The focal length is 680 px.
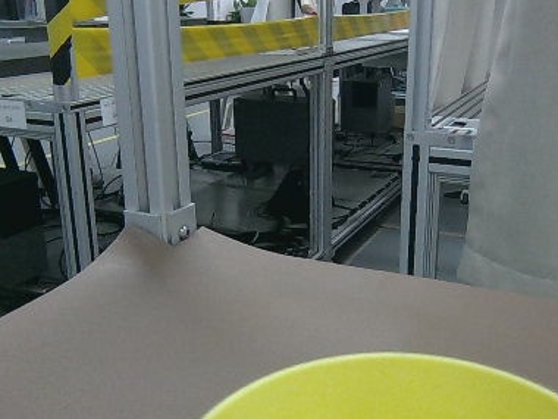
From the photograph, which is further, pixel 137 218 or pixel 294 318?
pixel 137 218

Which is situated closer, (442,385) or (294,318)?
(442,385)

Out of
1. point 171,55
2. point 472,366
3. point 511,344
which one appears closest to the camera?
point 472,366

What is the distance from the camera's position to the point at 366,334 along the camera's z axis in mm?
341

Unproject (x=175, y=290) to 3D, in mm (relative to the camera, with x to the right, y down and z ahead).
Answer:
(-58, 46, 393)

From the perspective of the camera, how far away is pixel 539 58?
85.4cm

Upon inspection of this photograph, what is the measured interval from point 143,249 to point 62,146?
892 millimetres

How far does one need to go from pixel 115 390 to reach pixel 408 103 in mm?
739

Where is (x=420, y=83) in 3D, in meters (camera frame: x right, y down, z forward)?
(0.199, -0.178, 0.948)

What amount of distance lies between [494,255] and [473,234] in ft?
0.134

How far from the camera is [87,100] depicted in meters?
1.271

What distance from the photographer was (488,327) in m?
0.344

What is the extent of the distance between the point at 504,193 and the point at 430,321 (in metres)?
0.612

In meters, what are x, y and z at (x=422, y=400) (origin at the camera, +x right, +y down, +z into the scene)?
(0.030, 0.040, 0.139)

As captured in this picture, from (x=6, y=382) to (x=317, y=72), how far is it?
192.7cm

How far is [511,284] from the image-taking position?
37.09 inches

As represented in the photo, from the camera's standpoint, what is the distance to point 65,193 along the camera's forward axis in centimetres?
128.2

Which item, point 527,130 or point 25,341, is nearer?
point 25,341

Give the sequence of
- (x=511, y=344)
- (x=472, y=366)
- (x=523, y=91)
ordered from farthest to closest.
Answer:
(x=523, y=91) > (x=511, y=344) > (x=472, y=366)

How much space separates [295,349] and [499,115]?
2.164 ft

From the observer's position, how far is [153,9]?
1.295 ft

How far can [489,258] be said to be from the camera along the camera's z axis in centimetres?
94.6

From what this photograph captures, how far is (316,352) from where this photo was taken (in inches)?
12.94
